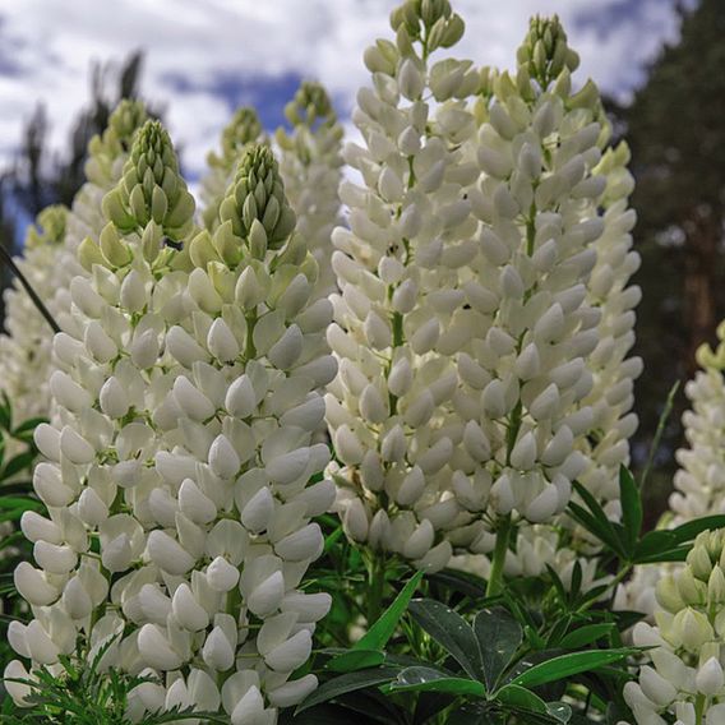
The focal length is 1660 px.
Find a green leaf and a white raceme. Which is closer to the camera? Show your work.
Green leaf: pixel (569, 666), depth ≈ 69.0 cm
White raceme: pixel (313, 172), depth ≈ 121.4 cm
Comparison: 69.0 < 121.4
Answer: green leaf
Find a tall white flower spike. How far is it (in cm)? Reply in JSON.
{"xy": [107, 420], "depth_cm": 71.3}
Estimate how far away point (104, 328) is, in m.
0.72
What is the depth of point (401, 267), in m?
0.83
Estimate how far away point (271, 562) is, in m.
0.68
